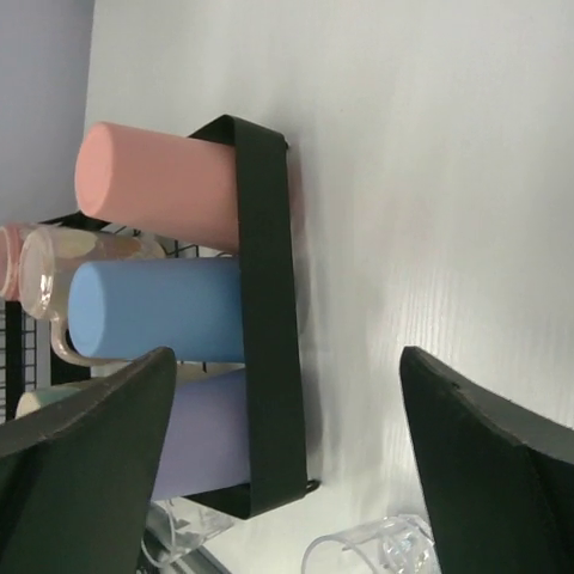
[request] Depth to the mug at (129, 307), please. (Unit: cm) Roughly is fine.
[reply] I'd estimate 28 centimeters.
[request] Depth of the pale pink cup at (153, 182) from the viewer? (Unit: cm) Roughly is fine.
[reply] Its depth is about 29 centimeters.
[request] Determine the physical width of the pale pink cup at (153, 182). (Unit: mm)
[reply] It measures about 66 millimeters.
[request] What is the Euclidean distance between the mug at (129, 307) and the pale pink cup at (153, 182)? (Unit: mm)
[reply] Approximately 80 millimeters.
